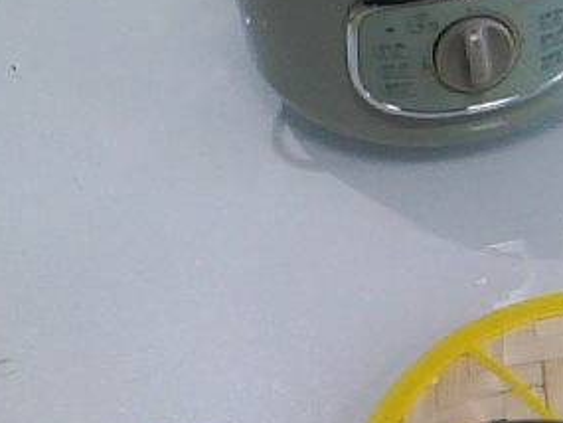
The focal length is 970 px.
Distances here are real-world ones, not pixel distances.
How long would a straight line from point (394, 101) to point (62, 48) be?
Answer: That's roughly 0.307 metres.
Find the distance between point (151, 14) and the camera.
Answer: About 0.716 metres.
I need the actual distance from point (512, 145) to point (151, 14), not the on-screen one.
Answer: 0.301 metres
Who's closer to the camera, point (62, 48) or point (317, 307)?
Answer: Going with point (317, 307).
